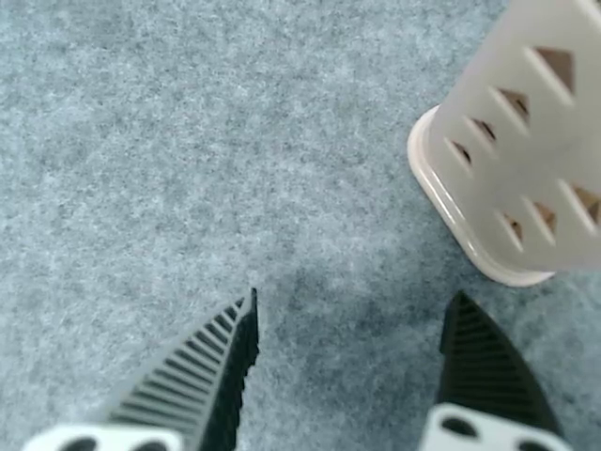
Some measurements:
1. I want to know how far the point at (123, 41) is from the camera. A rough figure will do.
15 cm
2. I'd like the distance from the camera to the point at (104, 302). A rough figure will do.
13 cm
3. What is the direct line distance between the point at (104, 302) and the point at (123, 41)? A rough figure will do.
9 cm
